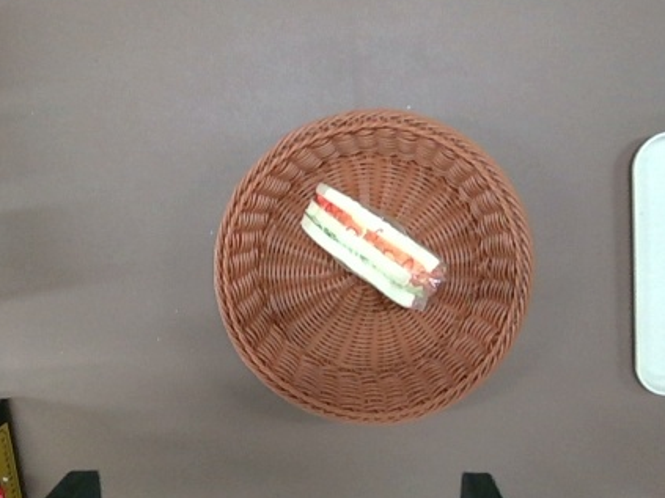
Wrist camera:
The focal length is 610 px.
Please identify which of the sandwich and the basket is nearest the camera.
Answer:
the sandwich
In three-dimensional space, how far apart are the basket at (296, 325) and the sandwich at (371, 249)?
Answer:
about 141 millimeters
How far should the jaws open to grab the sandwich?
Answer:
about 53 millimeters
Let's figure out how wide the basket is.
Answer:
about 290 millimeters
